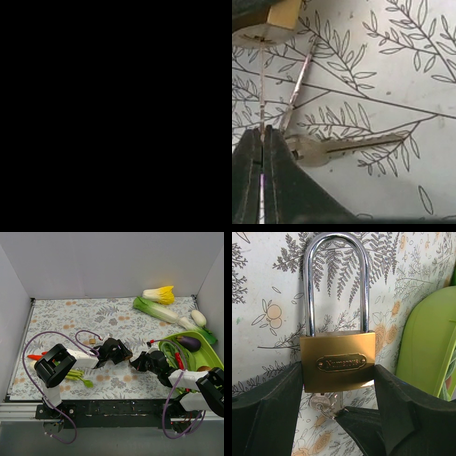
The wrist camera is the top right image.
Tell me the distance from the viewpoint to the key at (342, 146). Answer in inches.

6.6 inches.

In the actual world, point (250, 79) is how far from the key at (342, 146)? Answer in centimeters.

5.0 centimeters.

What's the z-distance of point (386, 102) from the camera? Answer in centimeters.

15.9 centimeters.

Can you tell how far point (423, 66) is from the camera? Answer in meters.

0.154 meters.

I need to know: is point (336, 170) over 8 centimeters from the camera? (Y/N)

Y.

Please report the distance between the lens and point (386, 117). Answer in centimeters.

16.0 centimeters.

